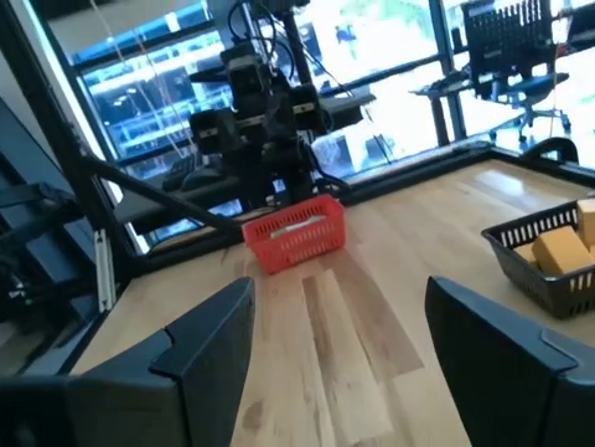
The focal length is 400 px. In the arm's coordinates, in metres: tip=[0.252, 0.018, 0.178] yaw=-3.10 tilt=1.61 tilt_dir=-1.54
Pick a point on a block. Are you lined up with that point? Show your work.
Block: at (560, 250)
Where the gripper would land if lowered vertically: below the picture
Offset right in the picture: about 0.177 m
Offset up in the picture: about 0.230 m
Picture right, in the arm's axes = (cos(yaw), sin(yaw)) = (cos(-3.10), sin(-3.10)) = (-0.999, -0.042)
Picture up, in the arm's axes = (-sin(yaw), cos(yaw)) = (0.042, -0.999)
Move = offset right * picture right + offset up * picture up = 0.177 * (-0.999, -0.042) + 0.230 * (0.042, -0.999) = (-0.167, -0.237) m
New position = tip + move = (0.252, 0.018) + (-0.167, -0.237) = (0.085, -0.219) m
Length of the move = sqrt((-0.167)^2 + (-0.237)^2) = 0.290 m
Lined up (within 0.02 m)? 0.290 >= 0.02, so no
